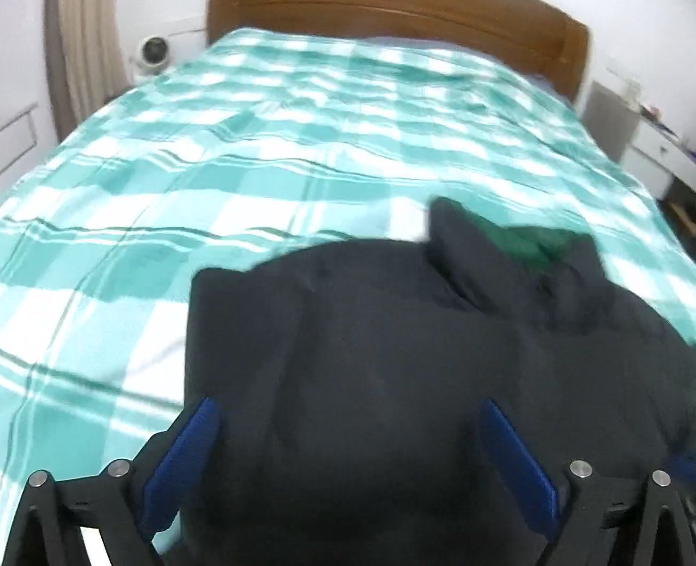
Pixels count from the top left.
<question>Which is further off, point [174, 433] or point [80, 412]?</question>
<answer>My answer is point [80, 412].</answer>
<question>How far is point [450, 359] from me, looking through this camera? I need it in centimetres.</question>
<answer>Maybe 16.9 cm.</answer>
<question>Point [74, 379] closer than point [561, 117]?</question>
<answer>yes</answer>
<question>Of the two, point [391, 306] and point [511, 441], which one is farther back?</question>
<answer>Point [391, 306] is more distant.</answer>
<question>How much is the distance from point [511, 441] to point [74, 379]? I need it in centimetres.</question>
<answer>Somewhere around 25.9 cm.</answer>
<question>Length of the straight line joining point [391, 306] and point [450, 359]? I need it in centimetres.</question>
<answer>Best guess: 4.6 cm.</answer>
